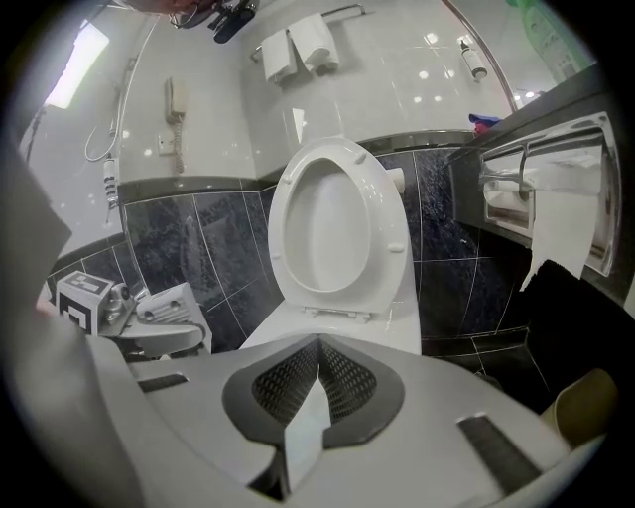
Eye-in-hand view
The surface at [354, 362] sits 7.0 cm from the camera.
The distance between the lens and the surface at [342, 365] is 7.8 cm.
The scene depth at the surface at [440, 254] is 47.3 cm.
As the crow flies, the surface at [303, 283] to the surface at [445, 328] is 71.2 cm.
Seen from the camera, of the surface at [445, 328] and the surface at [303, 283] the further one is the surface at [445, 328].
